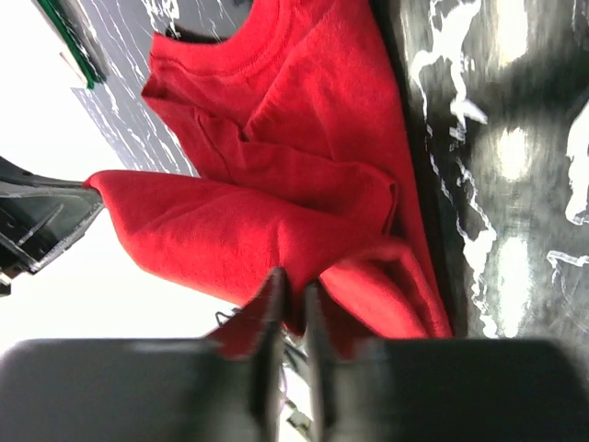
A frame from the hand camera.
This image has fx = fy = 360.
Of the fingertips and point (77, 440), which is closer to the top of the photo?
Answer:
The fingertips are closer to the top edge than point (77, 440).
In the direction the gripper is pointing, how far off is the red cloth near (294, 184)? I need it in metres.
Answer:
Looks like 0.070 m.
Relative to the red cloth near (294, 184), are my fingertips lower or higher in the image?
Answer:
In the image, the fingertips appear lower than the red cloth near (294, 184).
